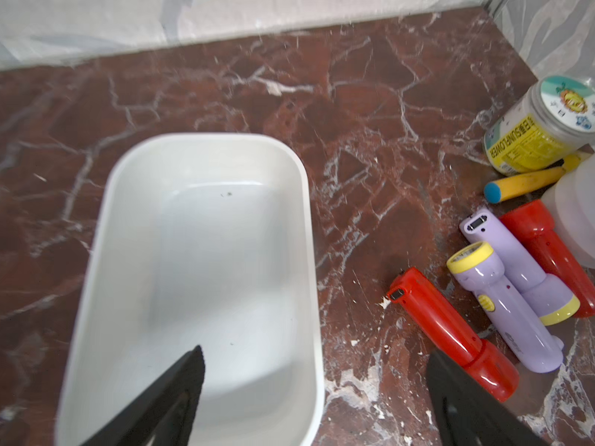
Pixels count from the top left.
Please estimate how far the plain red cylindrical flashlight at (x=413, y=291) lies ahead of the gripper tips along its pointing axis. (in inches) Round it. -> 5
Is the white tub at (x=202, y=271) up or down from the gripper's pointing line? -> down
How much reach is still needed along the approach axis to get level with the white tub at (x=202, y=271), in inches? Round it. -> 6
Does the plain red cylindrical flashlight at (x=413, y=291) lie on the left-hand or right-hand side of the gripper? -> right
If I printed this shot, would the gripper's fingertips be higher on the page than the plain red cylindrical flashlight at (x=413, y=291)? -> no
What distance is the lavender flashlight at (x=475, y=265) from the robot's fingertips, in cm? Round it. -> 22
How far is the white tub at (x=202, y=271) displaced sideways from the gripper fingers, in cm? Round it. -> left by 11
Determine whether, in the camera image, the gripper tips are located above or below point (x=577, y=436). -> above
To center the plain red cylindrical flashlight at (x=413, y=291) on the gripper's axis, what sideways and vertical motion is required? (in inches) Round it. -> right by 4; down by 3
